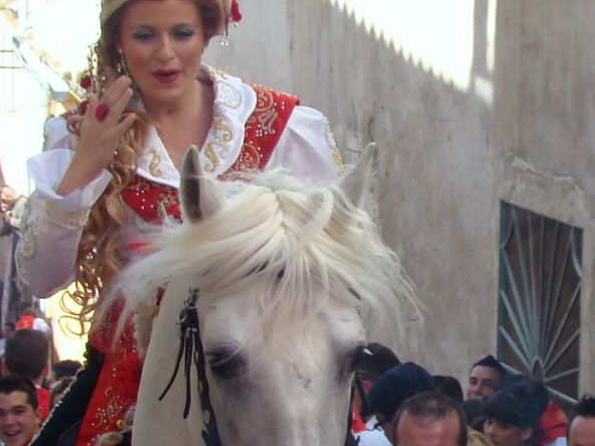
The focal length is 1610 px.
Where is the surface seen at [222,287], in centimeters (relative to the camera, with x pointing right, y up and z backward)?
(-15, -13, -315)

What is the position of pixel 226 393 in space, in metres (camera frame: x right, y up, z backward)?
(-0.14, -0.33, -3.08)

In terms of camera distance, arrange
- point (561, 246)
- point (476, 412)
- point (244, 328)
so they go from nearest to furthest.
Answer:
point (244, 328), point (476, 412), point (561, 246)

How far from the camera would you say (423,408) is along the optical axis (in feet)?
16.7

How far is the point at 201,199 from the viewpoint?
3.19m

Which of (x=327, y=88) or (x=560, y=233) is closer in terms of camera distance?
(x=560, y=233)

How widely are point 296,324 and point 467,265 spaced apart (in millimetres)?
8055

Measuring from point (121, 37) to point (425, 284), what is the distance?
26.1ft

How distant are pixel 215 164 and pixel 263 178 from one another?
57 centimetres

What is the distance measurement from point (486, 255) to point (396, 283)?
7.44 metres

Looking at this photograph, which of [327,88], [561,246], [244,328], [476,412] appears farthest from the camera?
[327,88]

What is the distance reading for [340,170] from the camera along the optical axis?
412cm

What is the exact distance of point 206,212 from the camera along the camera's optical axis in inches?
126

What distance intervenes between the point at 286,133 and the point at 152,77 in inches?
15.2

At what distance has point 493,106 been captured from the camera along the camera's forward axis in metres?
10.5

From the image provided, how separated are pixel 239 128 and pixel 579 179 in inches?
213

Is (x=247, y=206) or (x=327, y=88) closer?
(x=247, y=206)

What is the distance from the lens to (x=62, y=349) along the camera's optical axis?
25.1 meters

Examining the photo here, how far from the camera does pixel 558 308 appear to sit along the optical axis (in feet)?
31.6

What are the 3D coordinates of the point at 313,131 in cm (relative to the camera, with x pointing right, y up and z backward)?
(4, 24, -414)

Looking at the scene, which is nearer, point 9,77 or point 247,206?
point 247,206

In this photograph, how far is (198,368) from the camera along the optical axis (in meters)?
3.20

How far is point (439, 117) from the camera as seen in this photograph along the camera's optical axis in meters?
11.5
